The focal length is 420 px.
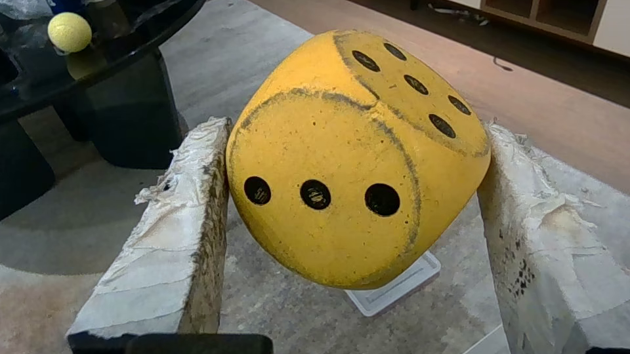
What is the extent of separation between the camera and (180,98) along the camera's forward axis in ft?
4.509

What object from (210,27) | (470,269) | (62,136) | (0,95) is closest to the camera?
(0,95)

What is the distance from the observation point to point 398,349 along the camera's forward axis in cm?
72.0

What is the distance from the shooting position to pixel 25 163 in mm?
1041

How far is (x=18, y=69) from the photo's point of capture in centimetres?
70.0

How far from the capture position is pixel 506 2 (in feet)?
4.289

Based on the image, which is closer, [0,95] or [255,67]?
[0,95]

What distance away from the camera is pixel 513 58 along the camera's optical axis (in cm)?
133.6

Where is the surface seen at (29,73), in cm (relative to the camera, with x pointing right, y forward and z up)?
(-47.2, 68.6, 17.2)

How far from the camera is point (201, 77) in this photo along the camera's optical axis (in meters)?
1.471

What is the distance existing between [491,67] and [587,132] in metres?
0.369

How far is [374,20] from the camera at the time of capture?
164.2 cm

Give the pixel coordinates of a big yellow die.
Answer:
(348, 183)

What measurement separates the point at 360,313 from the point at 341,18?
4.232 feet

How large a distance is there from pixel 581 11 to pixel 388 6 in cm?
74.8

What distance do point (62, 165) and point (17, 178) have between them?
0.154 metres

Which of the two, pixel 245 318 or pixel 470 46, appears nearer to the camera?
pixel 245 318

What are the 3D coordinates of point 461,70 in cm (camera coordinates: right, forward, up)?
(46.3, 132.1, 33.9)
